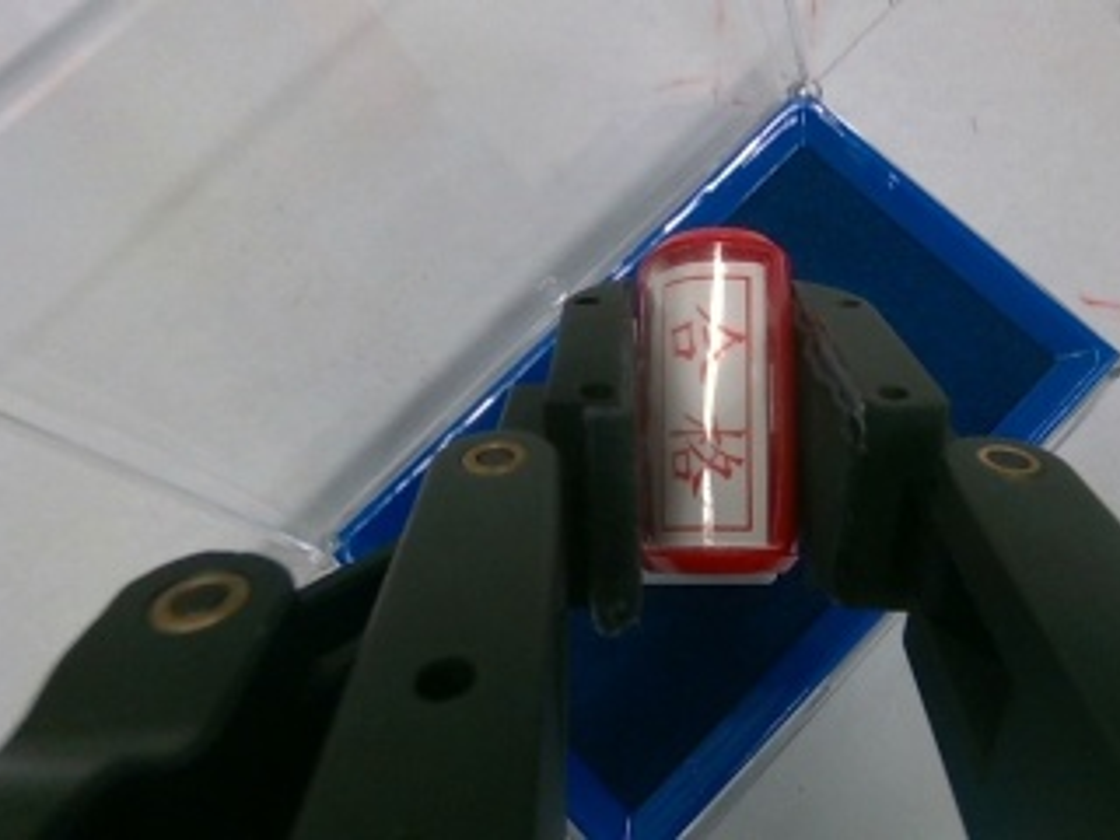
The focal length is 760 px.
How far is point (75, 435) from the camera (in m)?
0.167
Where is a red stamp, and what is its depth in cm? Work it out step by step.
Location: (715, 411)
Edges: (715, 229), (715, 582)
Span in pixels = 582 - 229 = 353 px
Real span ≈ 4.9 cm
Depth = focal length · real span / span in pixels = 760 · 4.9 / 353 = 10.5 cm
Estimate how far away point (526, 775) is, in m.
0.047
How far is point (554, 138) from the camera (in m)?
0.175
